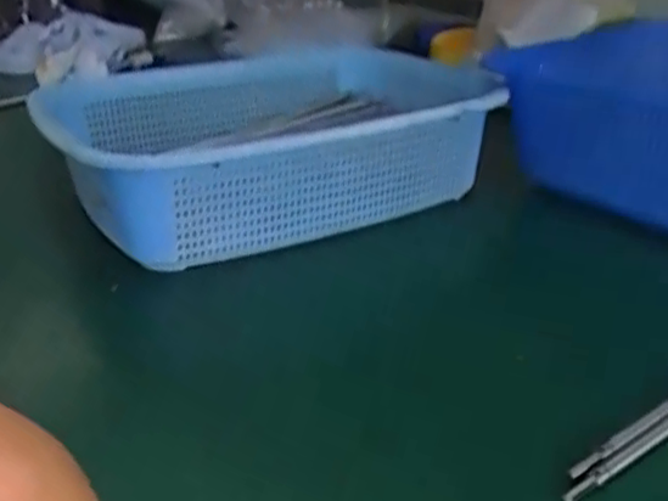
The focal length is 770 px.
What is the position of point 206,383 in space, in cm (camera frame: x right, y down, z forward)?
(-11.1, 11.5, 67.0)

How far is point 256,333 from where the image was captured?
621mm

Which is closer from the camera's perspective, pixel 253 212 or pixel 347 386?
pixel 253 212

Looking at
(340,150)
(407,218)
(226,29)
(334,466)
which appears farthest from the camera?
(226,29)

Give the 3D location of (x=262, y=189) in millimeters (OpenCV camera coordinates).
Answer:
(-45, -39, 488)

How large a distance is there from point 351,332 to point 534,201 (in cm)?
17.5

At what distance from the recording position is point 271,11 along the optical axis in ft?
3.30

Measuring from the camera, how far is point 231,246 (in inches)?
19.99

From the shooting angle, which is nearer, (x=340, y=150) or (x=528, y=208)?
(x=340, y=150)

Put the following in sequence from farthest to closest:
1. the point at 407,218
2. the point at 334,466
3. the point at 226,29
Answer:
the point at 226,29 > the point at 334,466 > the point at 407,218

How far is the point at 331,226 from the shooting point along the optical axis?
54.1 cm

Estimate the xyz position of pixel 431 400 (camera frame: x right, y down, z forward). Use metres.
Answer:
(0.076, 0.118, 0.600)

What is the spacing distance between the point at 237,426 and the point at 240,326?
100 mm

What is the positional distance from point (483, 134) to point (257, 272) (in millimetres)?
197

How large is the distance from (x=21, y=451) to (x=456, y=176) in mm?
373

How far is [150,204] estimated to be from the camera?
46.5 cm

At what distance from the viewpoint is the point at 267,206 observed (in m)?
0.50

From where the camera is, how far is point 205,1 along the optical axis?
97.7 centimetres

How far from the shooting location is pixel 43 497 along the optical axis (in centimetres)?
25.5

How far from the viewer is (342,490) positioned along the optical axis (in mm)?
648

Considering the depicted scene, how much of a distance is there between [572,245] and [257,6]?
596 millimetres

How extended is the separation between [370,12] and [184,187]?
1.887ft
